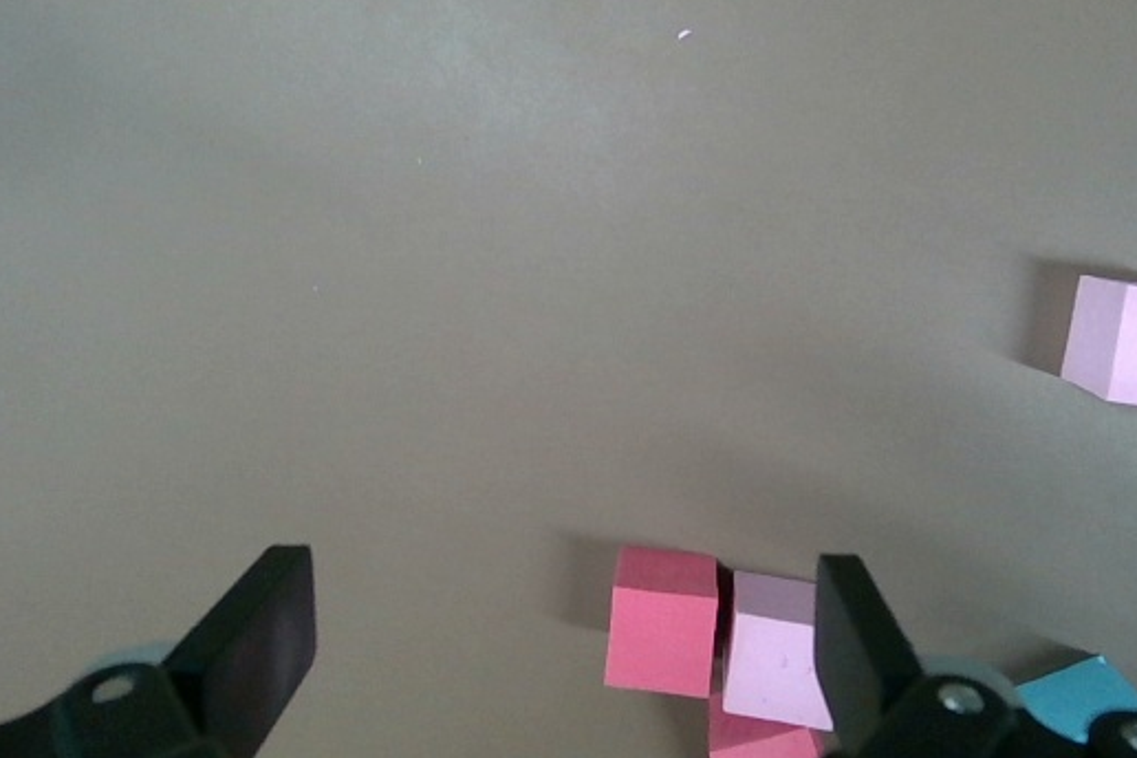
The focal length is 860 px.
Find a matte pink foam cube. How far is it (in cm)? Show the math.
Location: (772, 679)
Endpoints: (776, 721), (790, 580)
Size in pixels = √((790 − 776)² + (721 − 580)²) = 142 px
Actual size ≈ 7.8 cm
Distance = focal length × actual size / size in pixels = 860 × 7.8 / 142 = 47.2 cm
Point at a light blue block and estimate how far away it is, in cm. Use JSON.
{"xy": [1085, 690], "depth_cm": 49.6}
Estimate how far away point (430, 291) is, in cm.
54.3
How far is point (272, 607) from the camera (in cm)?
13.3
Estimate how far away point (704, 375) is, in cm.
53.0
